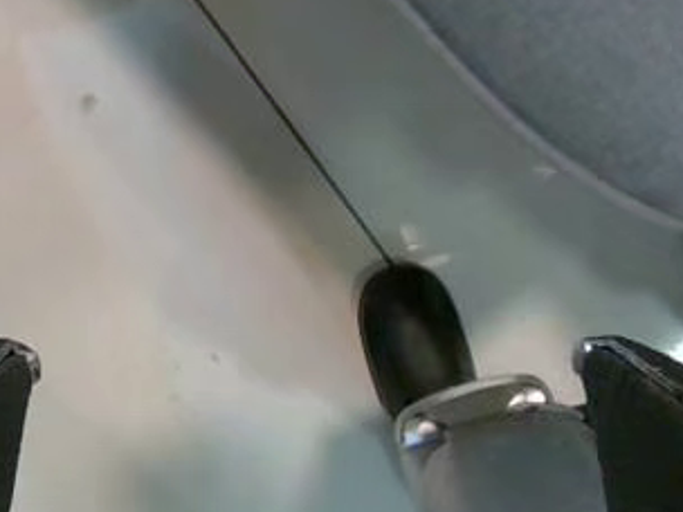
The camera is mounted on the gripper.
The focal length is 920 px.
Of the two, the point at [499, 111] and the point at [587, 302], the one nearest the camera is the point at [499, 111].
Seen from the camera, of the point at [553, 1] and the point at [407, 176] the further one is the point at [407, 176].
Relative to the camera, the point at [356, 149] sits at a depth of 24.5 inches.
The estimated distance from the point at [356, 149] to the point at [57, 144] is 7.9 inches.
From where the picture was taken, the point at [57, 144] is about 23.6 inches away.
